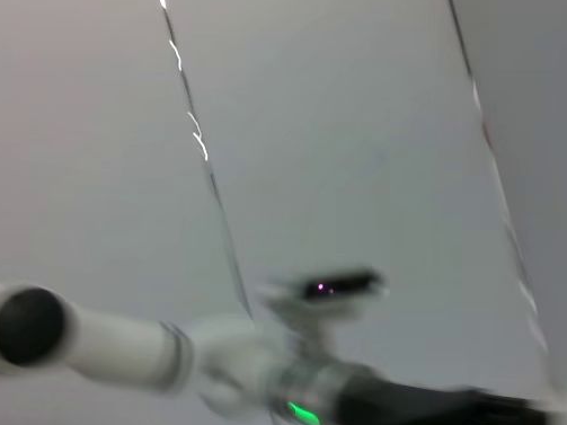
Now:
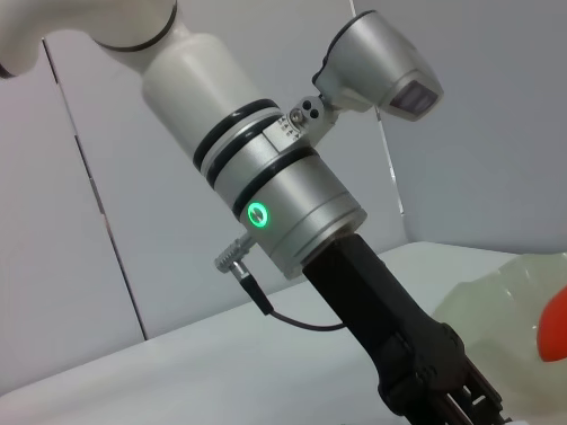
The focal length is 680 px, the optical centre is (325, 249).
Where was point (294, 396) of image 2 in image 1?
out of view
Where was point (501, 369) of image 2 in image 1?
out of view
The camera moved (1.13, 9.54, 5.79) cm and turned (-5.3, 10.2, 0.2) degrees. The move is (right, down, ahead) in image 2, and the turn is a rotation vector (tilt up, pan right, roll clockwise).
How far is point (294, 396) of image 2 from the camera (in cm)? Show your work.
In image 1: out of view, so can't triangulate
Depth ≈ 60.2 cm
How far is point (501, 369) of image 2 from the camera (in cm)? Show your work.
In image 1: out of view, so can't triangulate
Depth ≈ 45.4 cm
